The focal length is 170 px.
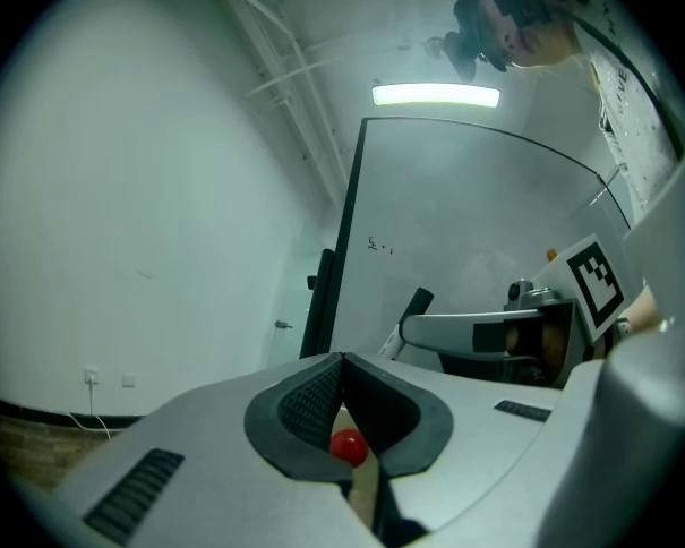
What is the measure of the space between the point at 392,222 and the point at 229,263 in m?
1.545

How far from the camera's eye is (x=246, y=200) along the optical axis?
148.7cm

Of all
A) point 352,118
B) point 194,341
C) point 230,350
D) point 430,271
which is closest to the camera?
point 430,271

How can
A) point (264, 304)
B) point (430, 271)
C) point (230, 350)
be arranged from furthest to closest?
1. point (264, 304)
2. point (230, 350)
3. point (430, 271)

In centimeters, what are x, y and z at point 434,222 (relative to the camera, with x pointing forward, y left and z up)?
(28.9, -17.1, 9.6)

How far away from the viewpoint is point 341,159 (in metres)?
2.398

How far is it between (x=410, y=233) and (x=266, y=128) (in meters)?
2.314

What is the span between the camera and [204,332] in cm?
114.5

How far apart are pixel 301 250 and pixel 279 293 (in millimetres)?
708

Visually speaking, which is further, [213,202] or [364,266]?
[213,202]

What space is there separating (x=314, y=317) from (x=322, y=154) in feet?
9.151

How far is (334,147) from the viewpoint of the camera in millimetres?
2094

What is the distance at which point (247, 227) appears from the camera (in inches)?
60.32

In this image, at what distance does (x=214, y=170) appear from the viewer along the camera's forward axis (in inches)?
44.09

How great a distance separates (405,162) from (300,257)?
2.095 meters

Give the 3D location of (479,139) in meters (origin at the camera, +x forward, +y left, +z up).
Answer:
(0.377, -0.446, 0.435)

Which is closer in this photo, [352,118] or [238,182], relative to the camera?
[238,182]

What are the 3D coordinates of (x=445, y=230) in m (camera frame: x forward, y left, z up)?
(0.280, -0.188, 0.079)

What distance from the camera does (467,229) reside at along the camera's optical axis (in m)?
0.274

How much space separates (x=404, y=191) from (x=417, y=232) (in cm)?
10.6

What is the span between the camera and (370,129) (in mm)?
452

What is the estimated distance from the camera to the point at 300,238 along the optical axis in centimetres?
231.8

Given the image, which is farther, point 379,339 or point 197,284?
point 197,284
